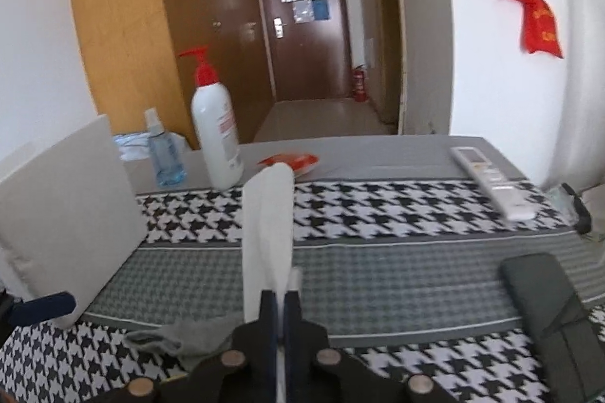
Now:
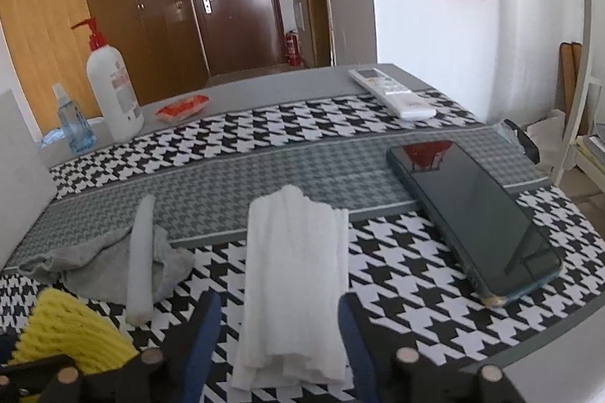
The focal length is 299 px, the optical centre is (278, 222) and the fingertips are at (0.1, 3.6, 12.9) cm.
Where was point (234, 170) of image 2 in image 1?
[361, 260]
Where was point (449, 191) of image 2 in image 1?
[550, 310]
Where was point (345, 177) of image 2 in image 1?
[466, 286]
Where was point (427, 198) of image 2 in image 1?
[533, 318]
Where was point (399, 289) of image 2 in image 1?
[504, 401]
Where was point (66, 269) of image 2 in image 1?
[191, 354]
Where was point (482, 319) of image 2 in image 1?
out of view
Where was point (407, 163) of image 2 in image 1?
[520, 279]
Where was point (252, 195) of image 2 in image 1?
[384, 295]
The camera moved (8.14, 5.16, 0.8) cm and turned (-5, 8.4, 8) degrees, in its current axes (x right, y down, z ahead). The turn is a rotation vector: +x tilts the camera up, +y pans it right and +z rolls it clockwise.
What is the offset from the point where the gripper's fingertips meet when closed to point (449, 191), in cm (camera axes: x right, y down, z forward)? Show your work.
Match in image 1: (550, 310)
Lens distortion: too large to triangulate
Depth ≈ 19.1 cm
Right of the camera ≈ 12.4 cm
Down from the camera ≈ -2.3 cm
From the fingertips = (right, down, depth) − fingertips = (12.4, -2.3, 19.1) − (0.1, 3.6, 12.9) = (12.3, -5.9, 6.2) cm
Between the fingers? no
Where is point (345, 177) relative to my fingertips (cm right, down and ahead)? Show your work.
Match in image 1: (466, 286)
Lens distortion: too large to triangulate
Depth ≈ 23.8 cm
Right of the camera = (x − centre x) × depth / focal length = (345 − 278) × 23.8 / 299 = 5.3 cm
Down from the camera = (y − centre y) × depth / focal length = (177 − 222) × 23.8 / 299 = -3.6 cm
From the fingertips = (right, down, depth) − fingertips = (5.3, -3.6, 23.8) − (0.1, 3.6, 12.9) = (5.2, -7.2, 10.9) cm
Between the fingers? no
